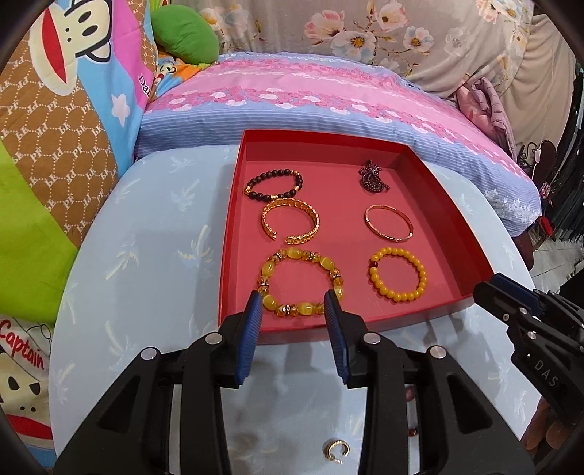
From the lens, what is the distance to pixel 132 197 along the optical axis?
23.7 cm

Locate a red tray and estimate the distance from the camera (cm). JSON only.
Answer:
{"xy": [456, 234], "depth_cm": 20.5}

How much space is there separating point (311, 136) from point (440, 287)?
0.784 feet

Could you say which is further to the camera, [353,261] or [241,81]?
[241,81]

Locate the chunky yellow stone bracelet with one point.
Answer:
[300,281]

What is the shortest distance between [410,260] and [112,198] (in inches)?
14.94

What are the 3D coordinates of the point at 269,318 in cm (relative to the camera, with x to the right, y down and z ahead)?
(-1.7, 6.2, 16.6)

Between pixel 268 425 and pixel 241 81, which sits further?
pixel 241 81

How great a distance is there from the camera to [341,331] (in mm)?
80

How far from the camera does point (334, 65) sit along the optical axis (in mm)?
748

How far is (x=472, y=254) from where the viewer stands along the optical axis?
18.0cm

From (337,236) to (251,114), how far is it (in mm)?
260

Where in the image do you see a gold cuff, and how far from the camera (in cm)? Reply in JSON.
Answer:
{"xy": [289, 225], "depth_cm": 22.7}

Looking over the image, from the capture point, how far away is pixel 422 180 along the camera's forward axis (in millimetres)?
261

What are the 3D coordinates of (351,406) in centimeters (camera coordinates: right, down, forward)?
(4.4, 12.5, 12.8)

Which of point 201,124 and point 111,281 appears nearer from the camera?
point 111,281

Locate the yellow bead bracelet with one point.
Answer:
(397, 273)

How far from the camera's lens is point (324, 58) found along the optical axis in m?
0.796

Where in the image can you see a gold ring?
(336, 451)

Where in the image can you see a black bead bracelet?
(274, 184)

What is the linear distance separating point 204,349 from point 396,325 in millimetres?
140

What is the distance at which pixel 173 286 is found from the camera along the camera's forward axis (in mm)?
174

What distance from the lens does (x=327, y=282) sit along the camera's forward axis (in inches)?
7.51
